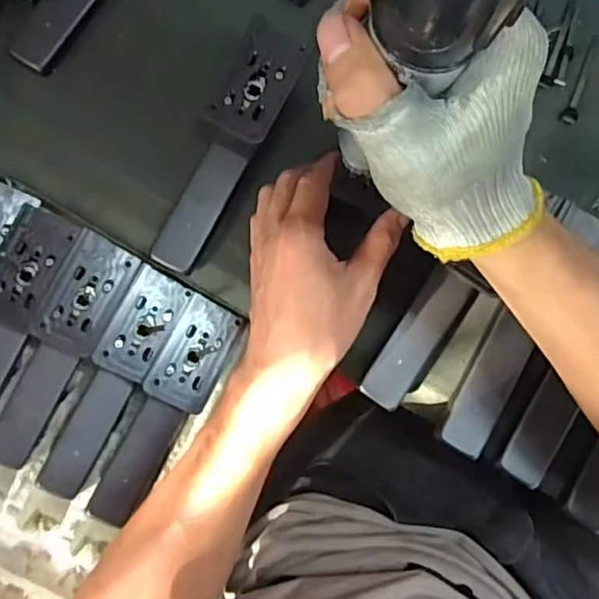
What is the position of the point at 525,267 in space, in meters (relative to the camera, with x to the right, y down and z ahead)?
(0.107, -0.017, 0.274)

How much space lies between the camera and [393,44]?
0.197m

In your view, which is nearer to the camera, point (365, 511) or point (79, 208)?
point (79, 208)

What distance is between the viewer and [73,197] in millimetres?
448

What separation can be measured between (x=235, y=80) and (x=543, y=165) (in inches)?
9.55

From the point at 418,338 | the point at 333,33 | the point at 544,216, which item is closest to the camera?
the point at 333,33

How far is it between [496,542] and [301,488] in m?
0.175

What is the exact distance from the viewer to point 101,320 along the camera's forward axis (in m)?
0.456

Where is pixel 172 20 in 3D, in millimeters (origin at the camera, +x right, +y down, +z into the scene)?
(-98, -220, 445)

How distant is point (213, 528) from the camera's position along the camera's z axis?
1.253 feet

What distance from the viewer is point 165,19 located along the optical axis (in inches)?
17.54

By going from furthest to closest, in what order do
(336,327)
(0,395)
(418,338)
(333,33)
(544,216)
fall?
(0,395)
(418,338)
(336,327)
(544,216)
(333,33)

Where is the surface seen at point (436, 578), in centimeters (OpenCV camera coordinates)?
(10.5, 20.6, 46.9)

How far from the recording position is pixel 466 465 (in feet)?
1.747

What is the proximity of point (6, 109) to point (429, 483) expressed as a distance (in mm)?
462

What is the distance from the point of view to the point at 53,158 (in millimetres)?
445

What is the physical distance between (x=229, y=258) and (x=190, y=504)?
0.546 feet

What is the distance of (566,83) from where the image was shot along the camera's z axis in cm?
44.2

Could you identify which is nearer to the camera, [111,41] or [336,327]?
[336,327]

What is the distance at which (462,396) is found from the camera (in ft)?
1.389

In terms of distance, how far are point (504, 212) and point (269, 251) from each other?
0.155 meters

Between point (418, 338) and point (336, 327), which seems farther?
point (418, 338)

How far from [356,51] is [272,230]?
0.583 feet
